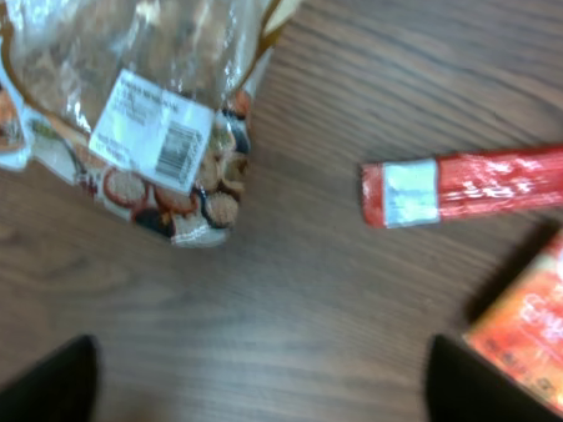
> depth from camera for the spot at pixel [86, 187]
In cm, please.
18.1 cm
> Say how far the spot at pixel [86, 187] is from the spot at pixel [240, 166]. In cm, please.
7.1 cm
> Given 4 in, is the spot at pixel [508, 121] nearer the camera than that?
No
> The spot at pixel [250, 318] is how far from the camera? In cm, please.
22.8 cm
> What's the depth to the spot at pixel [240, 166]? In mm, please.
189 mm
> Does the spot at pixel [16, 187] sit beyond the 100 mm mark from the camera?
Yes
